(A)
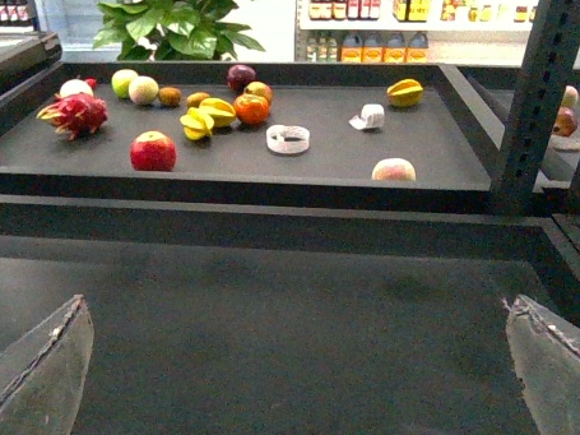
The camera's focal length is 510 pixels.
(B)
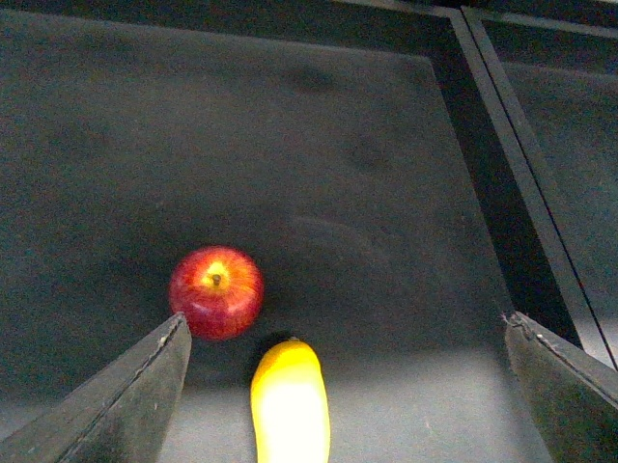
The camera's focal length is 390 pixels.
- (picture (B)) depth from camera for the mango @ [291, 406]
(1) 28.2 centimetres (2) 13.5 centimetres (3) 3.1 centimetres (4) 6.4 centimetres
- (1) 28.2 centimetres
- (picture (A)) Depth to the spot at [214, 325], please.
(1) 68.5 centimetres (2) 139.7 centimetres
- (1) 68.5 centimetres
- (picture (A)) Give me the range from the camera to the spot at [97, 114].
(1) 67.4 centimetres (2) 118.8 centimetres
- (2) 118.8 centimetres
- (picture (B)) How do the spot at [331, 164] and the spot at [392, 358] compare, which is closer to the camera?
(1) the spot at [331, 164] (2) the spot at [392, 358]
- (2) the spot at [392, 358]
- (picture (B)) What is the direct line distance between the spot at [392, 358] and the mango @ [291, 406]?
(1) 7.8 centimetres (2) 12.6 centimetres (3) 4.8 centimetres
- (2) 12.6 centimetres
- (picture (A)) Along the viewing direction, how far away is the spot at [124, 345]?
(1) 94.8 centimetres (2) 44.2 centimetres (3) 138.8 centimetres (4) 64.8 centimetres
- (4) 64.8 centimetres
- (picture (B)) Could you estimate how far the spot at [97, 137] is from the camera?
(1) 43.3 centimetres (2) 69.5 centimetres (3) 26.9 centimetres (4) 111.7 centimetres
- (1) 43.3 centimetres
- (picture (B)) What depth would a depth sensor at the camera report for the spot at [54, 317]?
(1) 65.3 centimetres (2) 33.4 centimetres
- (2) 33.4 centimetres
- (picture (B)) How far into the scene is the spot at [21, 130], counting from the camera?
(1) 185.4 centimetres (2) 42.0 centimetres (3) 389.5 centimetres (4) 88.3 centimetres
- (2) 42.0 centimetres
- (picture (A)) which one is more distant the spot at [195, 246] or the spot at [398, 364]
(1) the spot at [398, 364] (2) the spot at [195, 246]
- (2) the spot at [195, 246]
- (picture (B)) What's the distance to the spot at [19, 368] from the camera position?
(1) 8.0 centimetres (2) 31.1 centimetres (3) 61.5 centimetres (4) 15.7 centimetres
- (2) 31.1 centimetres
